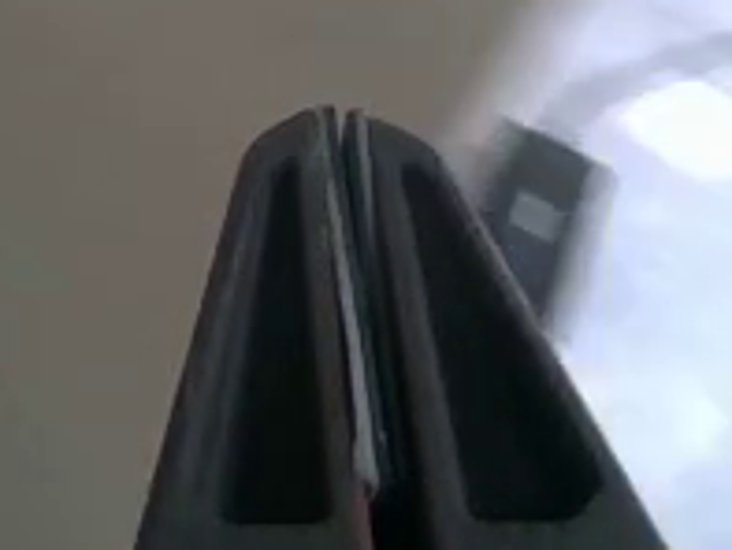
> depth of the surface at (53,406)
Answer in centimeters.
63.4 cm
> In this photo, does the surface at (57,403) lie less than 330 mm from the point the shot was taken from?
nope
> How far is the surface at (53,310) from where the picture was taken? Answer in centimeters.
58.6 cm
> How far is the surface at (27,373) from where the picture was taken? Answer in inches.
24.3 in
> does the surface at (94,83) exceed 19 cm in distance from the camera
yep
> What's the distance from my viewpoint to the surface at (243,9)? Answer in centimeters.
42.0 cm
